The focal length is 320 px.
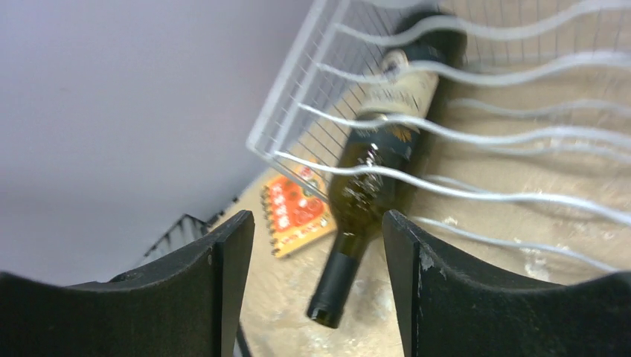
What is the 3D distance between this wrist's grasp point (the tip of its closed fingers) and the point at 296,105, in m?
0.135

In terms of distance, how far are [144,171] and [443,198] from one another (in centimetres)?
36.1

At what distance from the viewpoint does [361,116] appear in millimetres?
280

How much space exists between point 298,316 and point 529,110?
0.290 meters

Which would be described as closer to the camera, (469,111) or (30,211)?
(469,111)

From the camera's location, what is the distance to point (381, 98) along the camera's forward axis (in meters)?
0.273

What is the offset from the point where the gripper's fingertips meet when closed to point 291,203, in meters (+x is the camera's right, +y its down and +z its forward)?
(-0.034, 0.008, 0.229)

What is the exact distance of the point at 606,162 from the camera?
0.239 metres

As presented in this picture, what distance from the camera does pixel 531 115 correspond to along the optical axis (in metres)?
0.281

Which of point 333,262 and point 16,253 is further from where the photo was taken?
point 16,253

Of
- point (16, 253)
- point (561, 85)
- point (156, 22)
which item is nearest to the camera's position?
point (561, 85)

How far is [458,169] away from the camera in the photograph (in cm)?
29.9

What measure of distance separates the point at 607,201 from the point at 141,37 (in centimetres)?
43.0

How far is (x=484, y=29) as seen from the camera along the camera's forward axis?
13.30 inches

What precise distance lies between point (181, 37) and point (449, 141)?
29.7cm

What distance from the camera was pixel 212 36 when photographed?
1.161 ft

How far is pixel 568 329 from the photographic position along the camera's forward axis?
0.142 ft

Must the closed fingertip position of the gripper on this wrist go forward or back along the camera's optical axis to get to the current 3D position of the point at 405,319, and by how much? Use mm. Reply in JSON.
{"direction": "back", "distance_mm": 39}

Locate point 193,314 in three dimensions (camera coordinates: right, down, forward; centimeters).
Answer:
(-3.2, 3.2, 7.9)

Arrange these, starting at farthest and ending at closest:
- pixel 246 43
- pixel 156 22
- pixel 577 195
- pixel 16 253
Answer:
1. pixel 16 253
2. pixel 246 43
3. pixel 156 22
4. pixel 577 195

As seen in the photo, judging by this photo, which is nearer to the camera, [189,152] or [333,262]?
[333,262]

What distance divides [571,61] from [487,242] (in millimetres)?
178

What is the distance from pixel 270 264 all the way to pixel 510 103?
0.973ft

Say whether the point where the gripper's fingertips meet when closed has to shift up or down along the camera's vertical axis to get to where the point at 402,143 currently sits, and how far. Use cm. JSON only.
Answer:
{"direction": "up", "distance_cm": 4.7}

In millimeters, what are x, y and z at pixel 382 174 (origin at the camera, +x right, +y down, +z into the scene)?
(48, -8, 257)

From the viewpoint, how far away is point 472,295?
63 millimetres

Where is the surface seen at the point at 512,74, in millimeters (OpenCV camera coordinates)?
(182, -105, 305)
